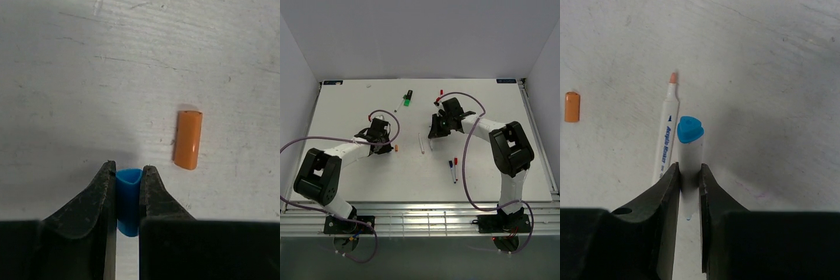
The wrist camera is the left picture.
Report the longest visible dimension of the orange cap at 187,139. Round it. 3 centimetres
Which object, the blue cap at 128,191 or the orange cap at 187,139, has more distance to the camera? the orange cap
Give the 3D distance separating the blue cap at 128,191 and the orange cap at 187,139. Round it. 5 centimetres
